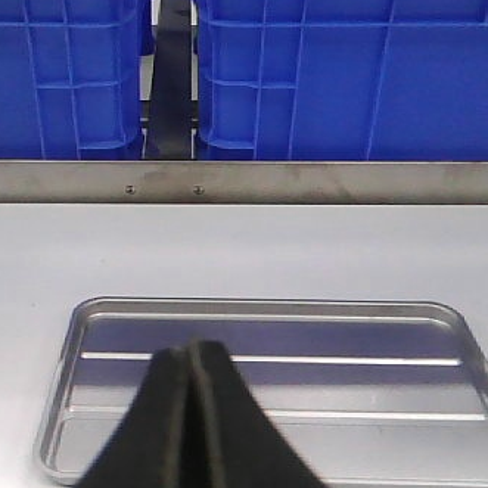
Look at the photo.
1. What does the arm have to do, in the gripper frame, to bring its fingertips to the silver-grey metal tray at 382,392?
4.1 in right / 6.3 in down / 9.1 in forward
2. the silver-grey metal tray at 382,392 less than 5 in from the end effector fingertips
no
